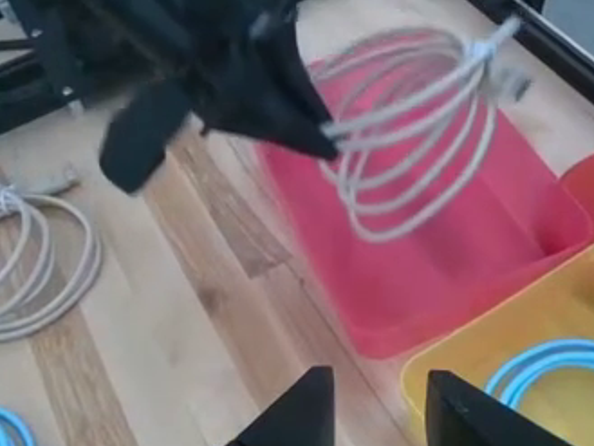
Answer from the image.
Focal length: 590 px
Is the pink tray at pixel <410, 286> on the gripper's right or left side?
right

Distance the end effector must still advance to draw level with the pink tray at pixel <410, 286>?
34.1 cm

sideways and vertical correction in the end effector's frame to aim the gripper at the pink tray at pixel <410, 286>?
right: 5.6 cm / down: 10.3 cm

